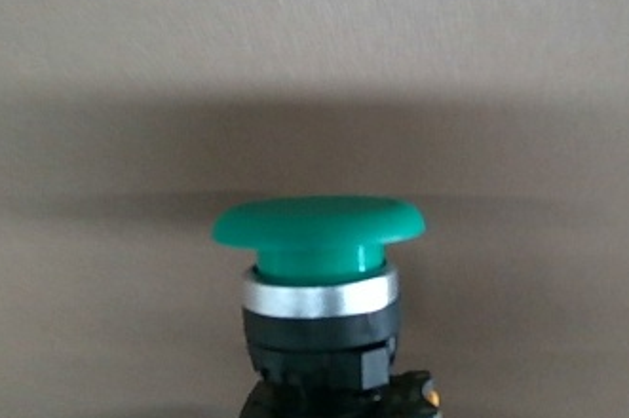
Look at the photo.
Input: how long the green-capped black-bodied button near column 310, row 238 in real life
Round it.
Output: It comes to about 3 cm.
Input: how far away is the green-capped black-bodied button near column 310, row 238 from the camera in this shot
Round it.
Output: About 13 cm.
